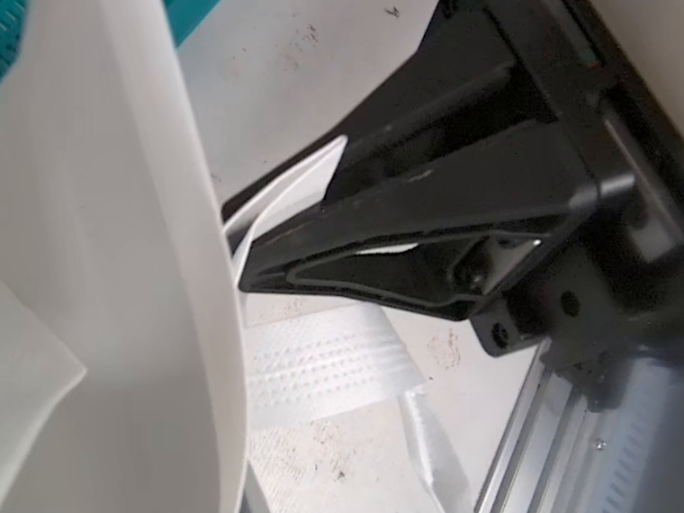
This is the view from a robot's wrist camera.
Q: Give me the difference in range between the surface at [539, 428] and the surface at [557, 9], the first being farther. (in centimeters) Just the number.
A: 34.1
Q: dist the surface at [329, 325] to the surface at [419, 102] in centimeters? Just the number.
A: 5.5
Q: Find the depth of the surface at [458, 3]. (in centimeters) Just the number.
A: 17.2
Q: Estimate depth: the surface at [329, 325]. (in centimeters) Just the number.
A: 15.7
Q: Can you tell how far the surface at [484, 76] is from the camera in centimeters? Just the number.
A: 16.2
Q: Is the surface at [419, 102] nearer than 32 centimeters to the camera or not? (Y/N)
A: Y.
